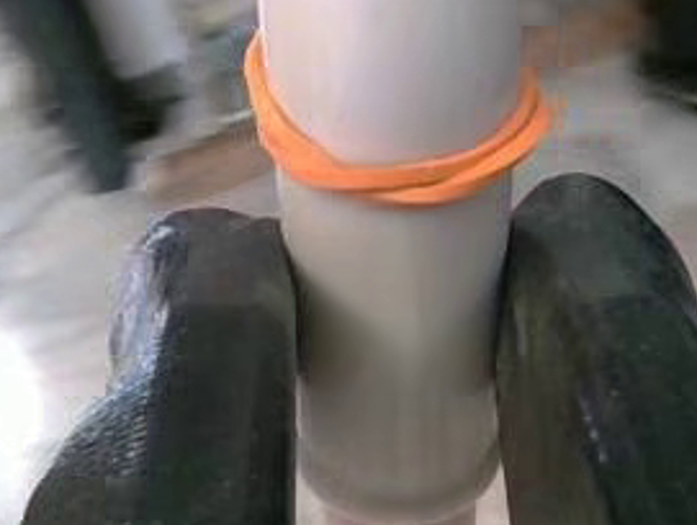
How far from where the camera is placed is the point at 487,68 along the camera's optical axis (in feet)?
0.25

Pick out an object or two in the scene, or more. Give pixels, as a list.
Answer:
- orange rubber band (392, 181)

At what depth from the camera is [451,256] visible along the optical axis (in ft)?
0.28

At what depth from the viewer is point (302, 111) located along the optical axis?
78 mm

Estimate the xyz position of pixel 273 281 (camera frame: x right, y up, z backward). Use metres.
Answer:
(-0.006, -0.002, -0.085)

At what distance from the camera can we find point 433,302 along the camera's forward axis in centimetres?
8.8

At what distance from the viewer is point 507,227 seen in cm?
9.0

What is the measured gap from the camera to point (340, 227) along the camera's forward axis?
0.08 m

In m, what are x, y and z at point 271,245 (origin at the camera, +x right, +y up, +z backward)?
(-0.007, 0.001, -0.090)

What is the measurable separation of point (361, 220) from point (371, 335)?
13 mm

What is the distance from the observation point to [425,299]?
8.8 cm

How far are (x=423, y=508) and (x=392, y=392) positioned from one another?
19mm

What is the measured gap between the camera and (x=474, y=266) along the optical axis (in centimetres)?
8.7
